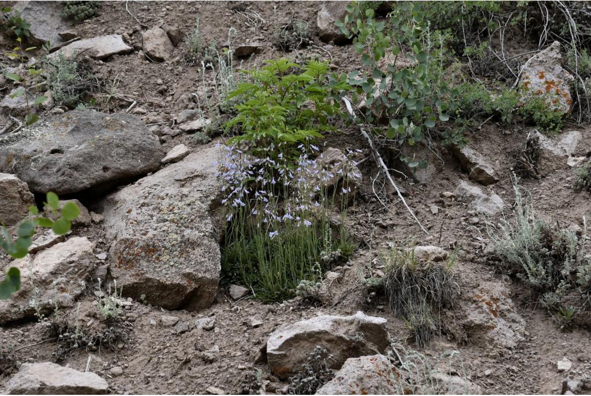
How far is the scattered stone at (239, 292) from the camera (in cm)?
428.9
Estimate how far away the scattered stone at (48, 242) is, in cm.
420.7
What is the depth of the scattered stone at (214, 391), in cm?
324.6
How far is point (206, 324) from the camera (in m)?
3.92
